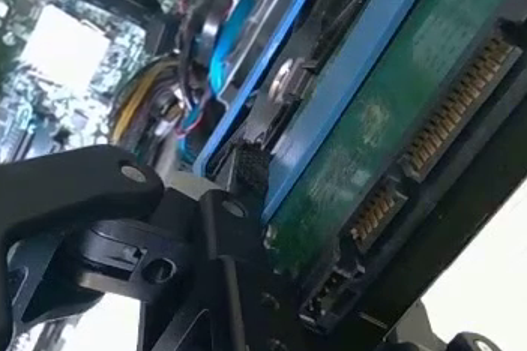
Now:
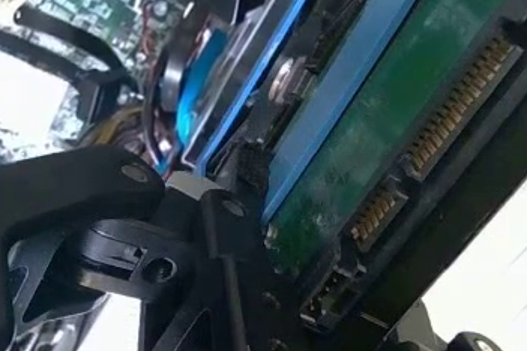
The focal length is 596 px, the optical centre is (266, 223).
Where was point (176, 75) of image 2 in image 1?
[212, 29]
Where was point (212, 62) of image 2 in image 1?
[242, 20]
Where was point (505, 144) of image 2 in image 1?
on the gripper
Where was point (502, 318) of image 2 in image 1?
[489, 272]
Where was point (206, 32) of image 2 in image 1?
out of view
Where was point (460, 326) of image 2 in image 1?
[451, 278]
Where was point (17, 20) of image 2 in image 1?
out of view
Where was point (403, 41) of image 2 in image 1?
on the gripper
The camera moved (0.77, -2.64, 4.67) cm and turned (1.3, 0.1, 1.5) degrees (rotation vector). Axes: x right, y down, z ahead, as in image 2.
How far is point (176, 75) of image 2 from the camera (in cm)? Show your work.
Match in image 1: (212, 29)
Lens distortion: small
Corrected for the turn = (212, 29) rotated by (-1.3, -0.1, -1.5) degrees = (206, 45)
Parallax in x = 206 - 176 = 30 px
Pixels from centre = 206 - 266 = -60 px
Depth = (focal length · move right - pixels from centre · move ahead) / parallax = (596 · 0.77 - (-60) · 4.67) / 30 = (458.92 - (-280.2)) / 30 = 739.12 / 30 = 24.6 cm
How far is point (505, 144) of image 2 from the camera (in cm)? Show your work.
Match in image 1: it moves with the camera, so can't triangulate
Depth ≈ 9.1 cm
